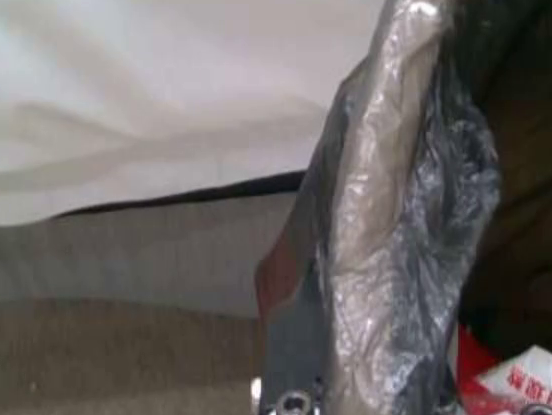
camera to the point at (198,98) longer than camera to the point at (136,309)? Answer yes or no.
no
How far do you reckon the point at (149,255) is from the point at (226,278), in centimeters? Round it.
The distance from the point at (149,255) to the point at (226,278) is 9 cm.
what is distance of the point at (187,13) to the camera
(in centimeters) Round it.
The picture puts the point at (187,13) at a depth of 26 cm.
